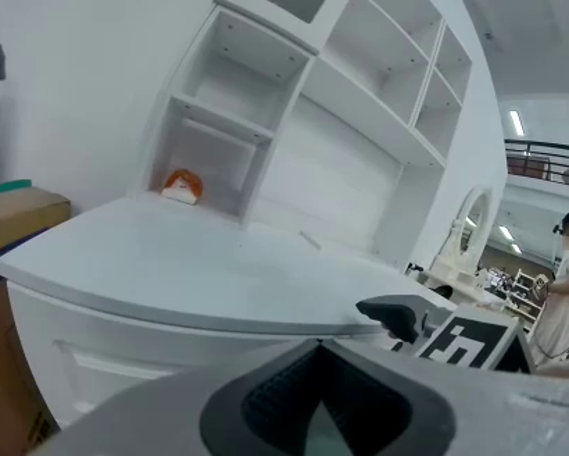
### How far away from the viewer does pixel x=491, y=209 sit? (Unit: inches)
54.8 inches

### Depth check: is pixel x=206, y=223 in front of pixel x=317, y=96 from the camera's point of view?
yep

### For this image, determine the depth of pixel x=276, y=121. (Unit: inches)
20.2 inches

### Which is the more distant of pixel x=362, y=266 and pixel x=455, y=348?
pixel x=362, y=266

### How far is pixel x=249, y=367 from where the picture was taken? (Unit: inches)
3.0 inches

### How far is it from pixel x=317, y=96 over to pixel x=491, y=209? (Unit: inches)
77.4 inches

